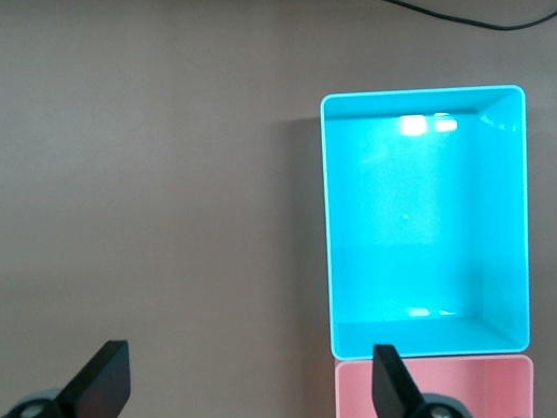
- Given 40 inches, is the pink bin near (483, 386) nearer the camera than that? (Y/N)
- Y
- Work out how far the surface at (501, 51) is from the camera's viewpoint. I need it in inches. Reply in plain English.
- Its depth is about 22.5 inches.
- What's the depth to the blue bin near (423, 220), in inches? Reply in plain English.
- That's 23.3 inches.
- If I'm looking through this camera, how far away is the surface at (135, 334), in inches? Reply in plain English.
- 24.1 inches.
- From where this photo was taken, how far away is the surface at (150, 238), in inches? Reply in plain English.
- I'd say 23.7 inches.
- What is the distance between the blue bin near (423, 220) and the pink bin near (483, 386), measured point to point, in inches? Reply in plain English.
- Somewhere around 10.2 inches.
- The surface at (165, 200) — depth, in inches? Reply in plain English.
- Roughly 23.5 inches from the viewpoint.
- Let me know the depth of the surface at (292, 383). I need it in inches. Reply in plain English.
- 24.1 inches.
